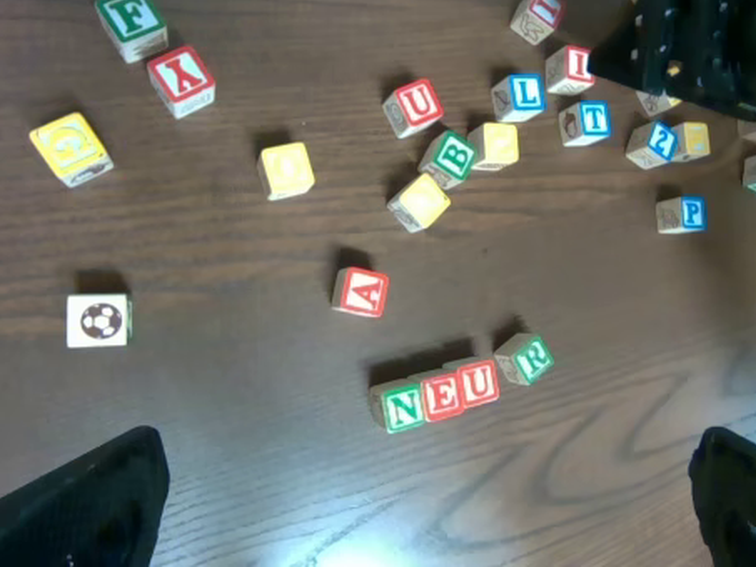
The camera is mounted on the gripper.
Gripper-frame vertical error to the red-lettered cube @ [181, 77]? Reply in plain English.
Nudge it 3.0 cm up.
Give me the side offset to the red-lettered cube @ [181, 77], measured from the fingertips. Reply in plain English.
Best guess: 15.3 cm to the left.
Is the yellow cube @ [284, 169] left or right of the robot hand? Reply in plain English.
Looks like left.
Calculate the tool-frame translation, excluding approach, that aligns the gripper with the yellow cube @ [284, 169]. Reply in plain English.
It's 9.3 cm to the left and 2.8 cm down.
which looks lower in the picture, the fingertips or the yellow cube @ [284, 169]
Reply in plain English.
The fingertips are lower in the picture.
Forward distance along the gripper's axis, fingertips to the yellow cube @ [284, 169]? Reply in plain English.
Looks like 28.0 cm.
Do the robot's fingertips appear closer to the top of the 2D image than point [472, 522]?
Yes.
